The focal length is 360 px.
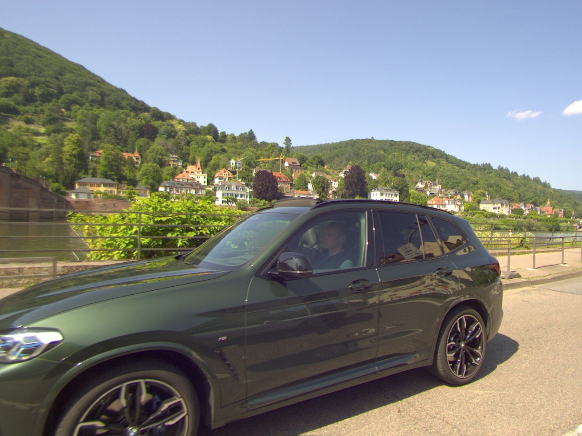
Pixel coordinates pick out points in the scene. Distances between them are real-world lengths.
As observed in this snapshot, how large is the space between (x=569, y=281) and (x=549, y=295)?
227cm

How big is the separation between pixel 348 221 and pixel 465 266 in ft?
4.05

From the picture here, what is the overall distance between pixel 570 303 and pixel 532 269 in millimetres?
3723

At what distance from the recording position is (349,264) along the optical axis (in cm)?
314

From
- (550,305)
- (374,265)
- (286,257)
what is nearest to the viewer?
(286,257)

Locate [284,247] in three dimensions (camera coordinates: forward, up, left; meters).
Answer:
(2.55, -0.20, 0.04)

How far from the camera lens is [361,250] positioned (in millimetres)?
3371

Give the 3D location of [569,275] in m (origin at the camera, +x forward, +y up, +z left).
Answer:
(9.39, -1.51, -7.55)

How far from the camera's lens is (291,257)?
2429 mm

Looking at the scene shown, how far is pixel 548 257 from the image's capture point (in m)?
11.9

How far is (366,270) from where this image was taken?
2865mm

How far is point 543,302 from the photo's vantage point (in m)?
6.28

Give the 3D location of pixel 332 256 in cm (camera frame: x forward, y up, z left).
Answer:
(333, -34, -39)

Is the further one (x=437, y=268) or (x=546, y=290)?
(x=546, y=290)

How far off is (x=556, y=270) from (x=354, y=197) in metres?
9.36

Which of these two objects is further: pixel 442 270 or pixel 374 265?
pixel 442 270

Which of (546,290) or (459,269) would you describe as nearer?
(459,269)

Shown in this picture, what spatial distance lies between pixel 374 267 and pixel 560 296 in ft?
20.5

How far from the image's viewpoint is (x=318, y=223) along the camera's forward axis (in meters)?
2.86

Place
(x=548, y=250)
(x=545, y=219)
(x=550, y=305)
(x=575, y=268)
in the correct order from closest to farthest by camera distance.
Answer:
(x=550, y=305) < (x=575, y=268) < (x=548, y=250) < (x=545, y=219)

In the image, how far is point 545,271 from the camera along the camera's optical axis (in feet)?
31.1

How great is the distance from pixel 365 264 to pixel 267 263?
1.10 metres

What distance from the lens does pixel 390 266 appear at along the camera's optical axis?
2.92 m
